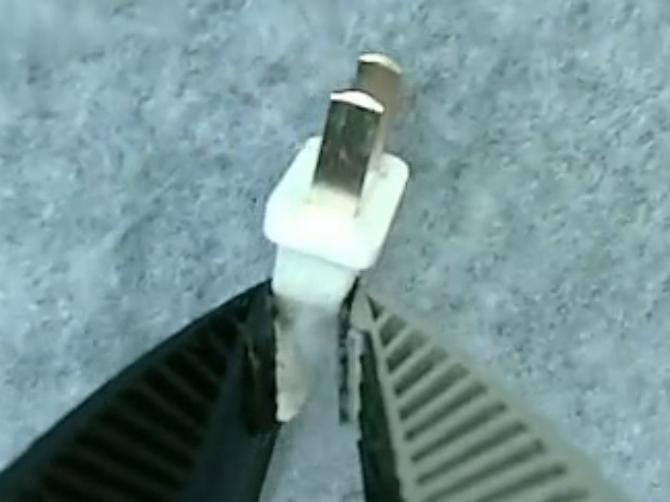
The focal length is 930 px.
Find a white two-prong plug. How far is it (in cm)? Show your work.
Location: (331, 207)
Opposite edges: (268, 205), (375, 259)
Size in pixels = sqrt((375 - 268)^2 + (259 - 205)^2) = 120 px
Real size: about 1.5 cm
Distance from the camera = focal length * real size / size in pixels = 930 * 1.5 / 120 = 11.6 cm
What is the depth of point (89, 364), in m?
0.131
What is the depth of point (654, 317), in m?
0.181
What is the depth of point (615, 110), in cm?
15.3
